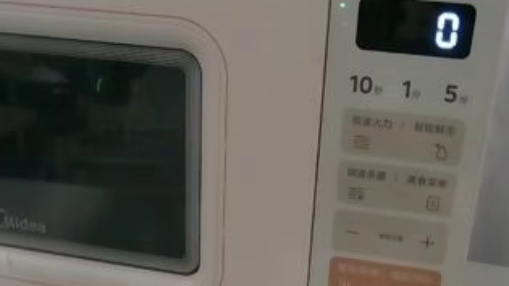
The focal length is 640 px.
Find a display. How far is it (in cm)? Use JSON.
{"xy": [425, 28], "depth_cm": 28.8}
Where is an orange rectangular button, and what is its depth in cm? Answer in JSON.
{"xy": [357, 278], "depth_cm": 34.1}
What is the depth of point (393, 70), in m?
0.30
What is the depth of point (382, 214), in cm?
32.5
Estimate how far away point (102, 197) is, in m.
0.36
